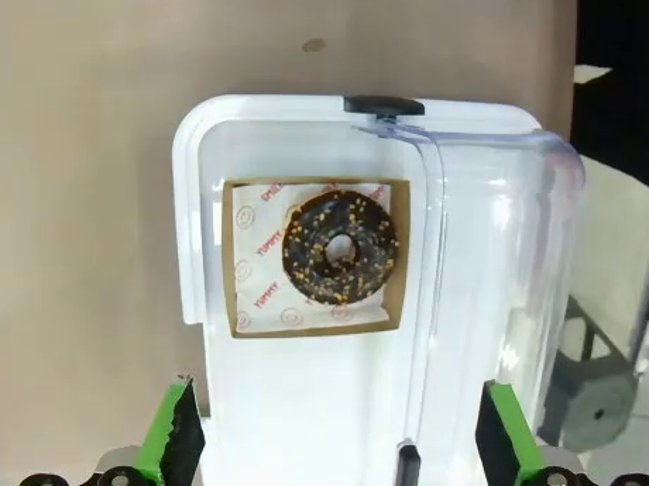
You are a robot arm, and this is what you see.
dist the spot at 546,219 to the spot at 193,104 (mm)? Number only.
311
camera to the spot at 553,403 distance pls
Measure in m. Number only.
1.260
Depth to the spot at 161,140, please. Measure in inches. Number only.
15.1
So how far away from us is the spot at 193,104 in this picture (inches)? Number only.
14.9
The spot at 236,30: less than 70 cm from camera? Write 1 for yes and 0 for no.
1
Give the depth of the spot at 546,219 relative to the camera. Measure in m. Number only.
0.420
